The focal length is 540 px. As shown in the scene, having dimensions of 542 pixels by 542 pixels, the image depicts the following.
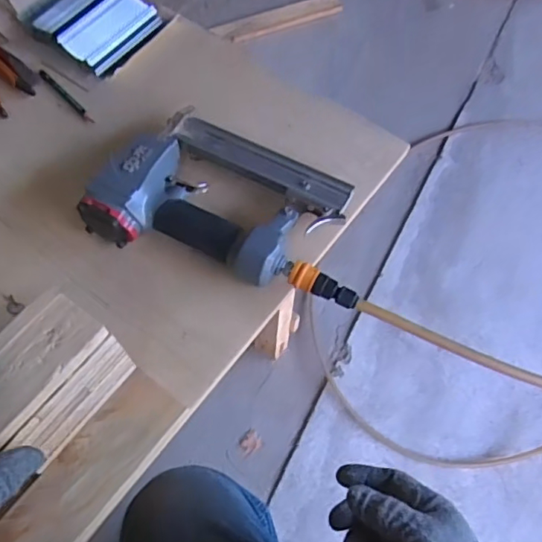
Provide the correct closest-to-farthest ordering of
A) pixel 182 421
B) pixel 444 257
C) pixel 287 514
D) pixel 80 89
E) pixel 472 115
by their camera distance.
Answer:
pixel 182 421
pixel 80 89
pixel 287 514
pixel 444 257
pixel 472 115

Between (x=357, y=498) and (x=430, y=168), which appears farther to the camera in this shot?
(x=430, y=168)

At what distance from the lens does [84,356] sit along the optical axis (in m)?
0.393

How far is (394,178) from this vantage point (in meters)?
1.304

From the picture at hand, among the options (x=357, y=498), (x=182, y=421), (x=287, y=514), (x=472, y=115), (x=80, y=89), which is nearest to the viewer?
(x=357, y=498)

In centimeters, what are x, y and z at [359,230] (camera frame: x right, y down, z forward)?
(20.1, -9.0, 125.4)

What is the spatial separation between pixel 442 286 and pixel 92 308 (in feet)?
2.796

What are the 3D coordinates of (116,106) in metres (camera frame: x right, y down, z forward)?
(-0.175, -0.184, 0.630)

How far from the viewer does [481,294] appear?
3.857 feet

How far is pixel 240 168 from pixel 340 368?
643 mm

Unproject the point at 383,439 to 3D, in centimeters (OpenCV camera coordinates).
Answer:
(21.9, 32.7, 103.9)

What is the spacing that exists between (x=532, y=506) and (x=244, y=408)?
22.12 inches

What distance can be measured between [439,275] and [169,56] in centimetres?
76.2

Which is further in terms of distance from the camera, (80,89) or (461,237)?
(461,237)

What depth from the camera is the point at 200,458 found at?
0.994m

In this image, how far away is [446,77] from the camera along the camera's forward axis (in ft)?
4.692

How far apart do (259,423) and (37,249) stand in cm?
61.9

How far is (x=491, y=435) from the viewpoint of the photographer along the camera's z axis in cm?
103.8

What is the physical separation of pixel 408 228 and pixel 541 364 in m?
0.392

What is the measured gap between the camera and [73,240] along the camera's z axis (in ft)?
1.821

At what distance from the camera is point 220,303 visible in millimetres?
532

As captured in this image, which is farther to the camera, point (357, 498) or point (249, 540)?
point (249, 540)

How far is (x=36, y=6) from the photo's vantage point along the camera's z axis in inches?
26.44
